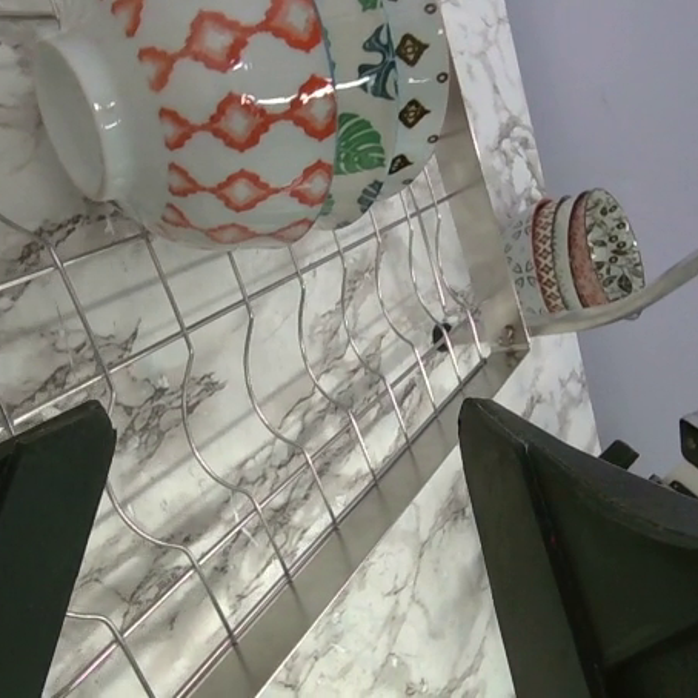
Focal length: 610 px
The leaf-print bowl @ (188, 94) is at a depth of 16.6 cm.
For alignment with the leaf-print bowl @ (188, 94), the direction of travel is left.
